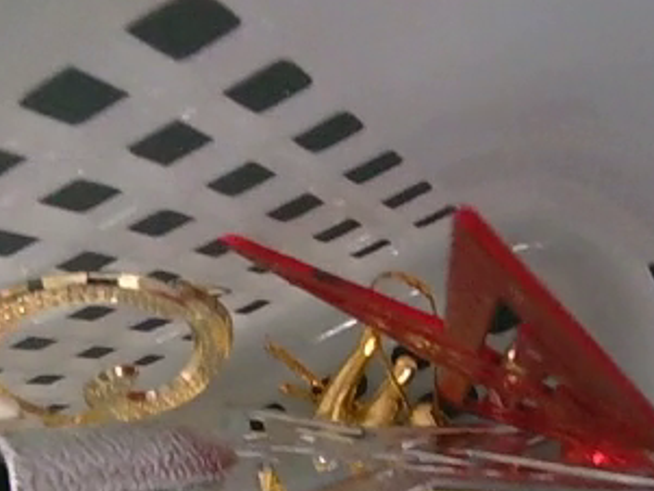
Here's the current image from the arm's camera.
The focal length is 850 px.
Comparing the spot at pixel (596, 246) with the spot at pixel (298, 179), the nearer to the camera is the spot at pixel (298, 179).
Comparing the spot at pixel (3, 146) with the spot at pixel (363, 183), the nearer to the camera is the spot at pixel (3, 146).
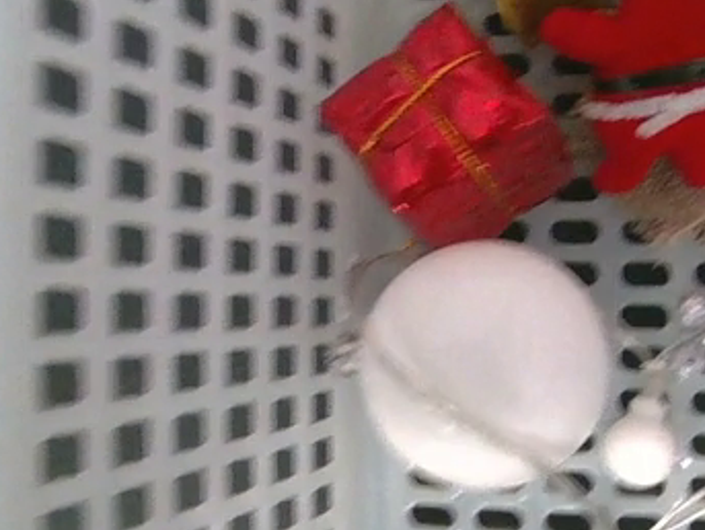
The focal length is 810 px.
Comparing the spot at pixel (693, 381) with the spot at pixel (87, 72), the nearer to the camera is the spot at pixel (87, 72).
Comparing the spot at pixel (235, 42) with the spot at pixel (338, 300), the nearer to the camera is the spot at pixel (235, 42).
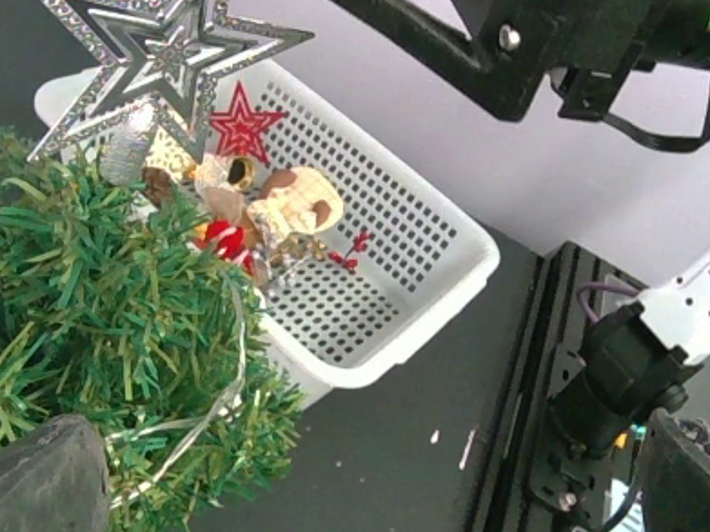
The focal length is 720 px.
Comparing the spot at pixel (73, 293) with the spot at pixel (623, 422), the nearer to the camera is the spot at pixel (73, 293).
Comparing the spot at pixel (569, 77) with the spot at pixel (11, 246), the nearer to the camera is the spot at pixel (569, 77).
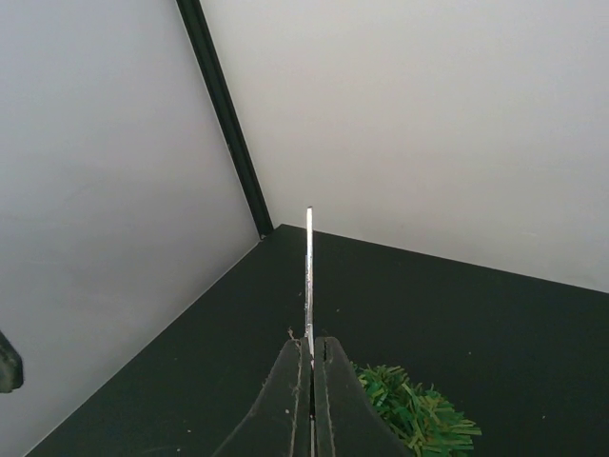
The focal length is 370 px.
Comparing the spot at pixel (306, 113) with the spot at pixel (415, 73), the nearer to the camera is the spot at pixel (415, 73).
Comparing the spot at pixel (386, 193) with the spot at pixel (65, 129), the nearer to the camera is the spot at pixel (65, 129).
